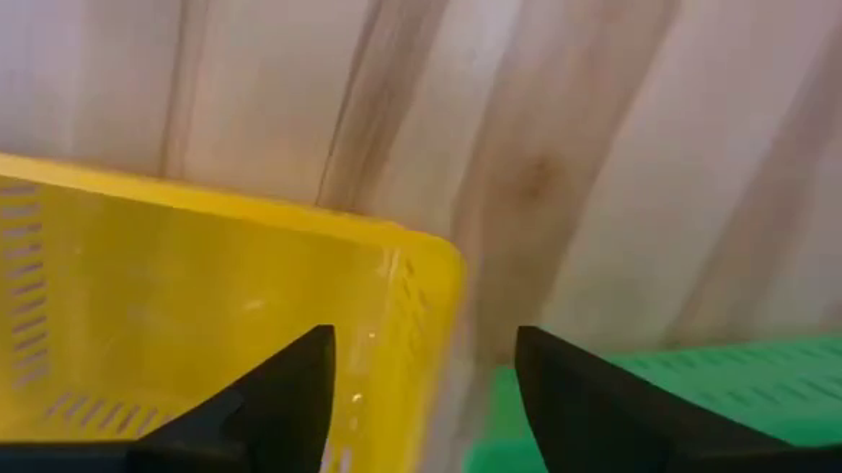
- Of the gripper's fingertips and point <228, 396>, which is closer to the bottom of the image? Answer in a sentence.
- Point <228, 396> is nearer the bottom of the image than the gripper's fingertips.
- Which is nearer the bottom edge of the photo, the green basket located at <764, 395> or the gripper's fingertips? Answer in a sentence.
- The green basket located at <764, 395> is closer to the bottom edge than the gripper's fingertips.
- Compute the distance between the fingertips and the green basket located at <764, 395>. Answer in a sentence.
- The distance from the fingertips to the green basket located at <764, 395> is 124 mm.
